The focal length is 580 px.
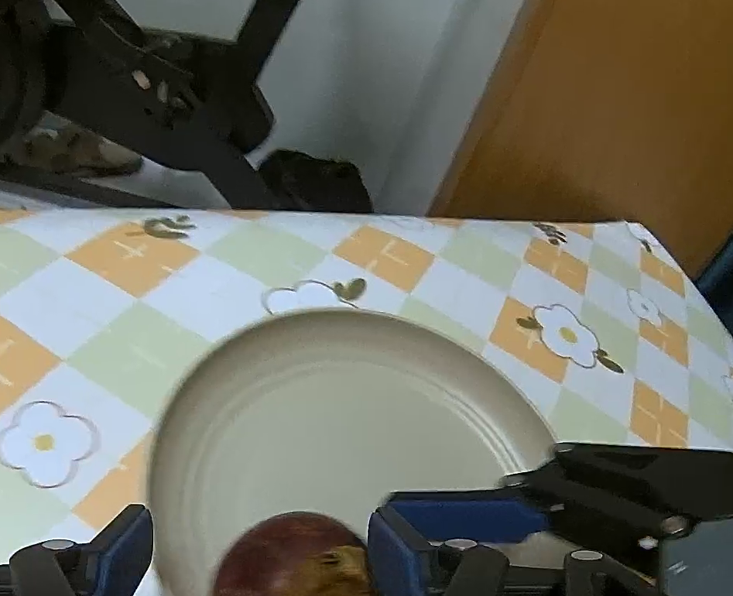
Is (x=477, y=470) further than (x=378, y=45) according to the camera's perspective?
No

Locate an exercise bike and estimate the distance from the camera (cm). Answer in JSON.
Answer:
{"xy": [114, 51], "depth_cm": 59.3}

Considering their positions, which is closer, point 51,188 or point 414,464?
point 414,464

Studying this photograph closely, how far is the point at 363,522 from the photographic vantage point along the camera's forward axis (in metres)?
0.210

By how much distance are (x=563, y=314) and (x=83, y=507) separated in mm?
305

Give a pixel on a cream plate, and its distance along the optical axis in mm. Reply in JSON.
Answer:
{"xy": [347, 399], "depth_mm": 246}

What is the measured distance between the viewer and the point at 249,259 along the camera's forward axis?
302 millimetres

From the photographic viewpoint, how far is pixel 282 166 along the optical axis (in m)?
1.040

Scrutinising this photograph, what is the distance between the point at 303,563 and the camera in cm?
13.5

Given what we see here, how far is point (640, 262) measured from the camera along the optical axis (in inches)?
18.64

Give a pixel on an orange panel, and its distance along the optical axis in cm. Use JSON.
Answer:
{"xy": [656, 51], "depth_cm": 42.0}

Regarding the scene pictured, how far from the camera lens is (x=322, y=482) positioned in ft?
0.708

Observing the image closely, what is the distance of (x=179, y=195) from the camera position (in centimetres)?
105.1

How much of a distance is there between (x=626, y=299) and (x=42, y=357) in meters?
0.394

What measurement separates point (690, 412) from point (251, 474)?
302 millimetres

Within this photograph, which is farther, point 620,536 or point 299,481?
point 299,481

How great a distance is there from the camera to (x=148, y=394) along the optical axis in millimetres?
222

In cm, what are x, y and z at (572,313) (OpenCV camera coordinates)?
(13.8, 0.7, 37.0)

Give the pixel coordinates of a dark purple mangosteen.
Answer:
(298, 590)

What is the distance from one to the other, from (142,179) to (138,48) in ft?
1.623

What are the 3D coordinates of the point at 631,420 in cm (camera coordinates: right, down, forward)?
(16.2, 6.7, 31.6)
